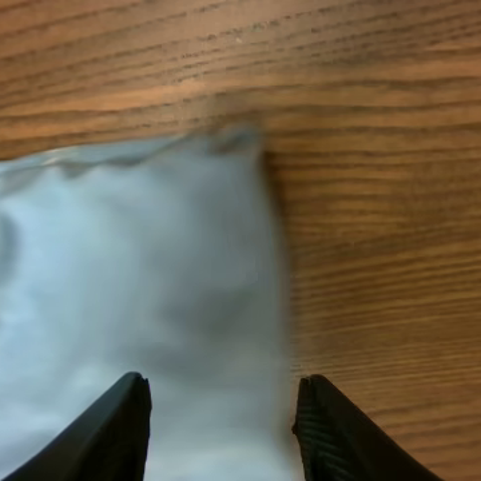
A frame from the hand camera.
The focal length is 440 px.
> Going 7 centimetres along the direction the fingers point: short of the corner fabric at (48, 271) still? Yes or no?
Yes
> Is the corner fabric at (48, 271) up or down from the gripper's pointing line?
Down
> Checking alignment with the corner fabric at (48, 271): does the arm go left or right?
left
